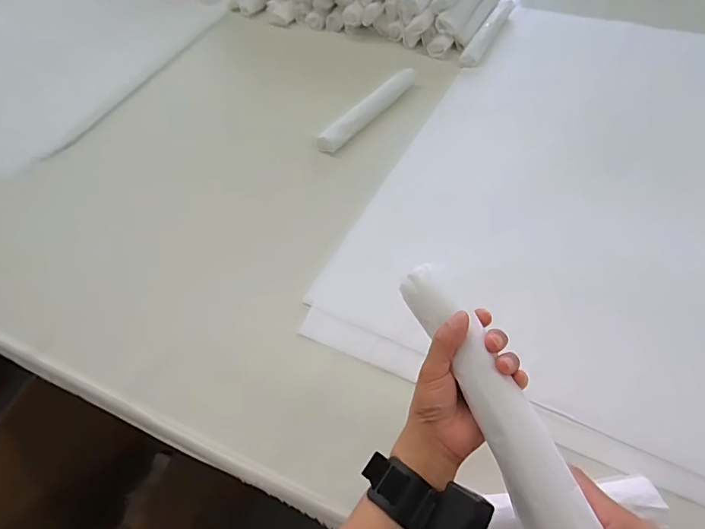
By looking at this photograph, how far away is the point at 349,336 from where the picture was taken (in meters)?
0.669

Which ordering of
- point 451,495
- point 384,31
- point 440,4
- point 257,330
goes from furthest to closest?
point 384,31 → point 440,4 → point 257,330 → point 451,495

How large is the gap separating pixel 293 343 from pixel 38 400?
1.053 m

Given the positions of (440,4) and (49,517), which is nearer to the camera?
(440,4)

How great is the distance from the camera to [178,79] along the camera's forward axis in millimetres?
1242

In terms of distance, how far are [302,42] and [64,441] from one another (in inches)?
55.92

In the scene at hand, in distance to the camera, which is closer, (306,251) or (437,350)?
(437,350)

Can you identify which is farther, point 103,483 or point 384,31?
point 103,483

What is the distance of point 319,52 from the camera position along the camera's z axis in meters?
1.175

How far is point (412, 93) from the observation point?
97.7 centimetres

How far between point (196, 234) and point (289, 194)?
0.193m

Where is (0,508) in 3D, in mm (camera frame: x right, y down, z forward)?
(-984, 688, 1288)

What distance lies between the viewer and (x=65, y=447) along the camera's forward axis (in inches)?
56.42

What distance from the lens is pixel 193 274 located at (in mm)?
701

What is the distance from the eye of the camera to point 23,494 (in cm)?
134.0

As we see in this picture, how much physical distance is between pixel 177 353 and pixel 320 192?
1.272 ft

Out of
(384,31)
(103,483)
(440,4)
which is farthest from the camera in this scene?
(103,483)

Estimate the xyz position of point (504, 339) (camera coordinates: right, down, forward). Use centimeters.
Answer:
(12.9, 6.3, 35.1)

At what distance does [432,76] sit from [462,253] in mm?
501

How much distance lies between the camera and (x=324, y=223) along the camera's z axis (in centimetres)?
81.0

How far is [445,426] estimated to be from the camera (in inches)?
13.75

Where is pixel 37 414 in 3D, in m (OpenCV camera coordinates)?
(-0.928, 0.445, 1.349)

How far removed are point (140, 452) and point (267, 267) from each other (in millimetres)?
1262
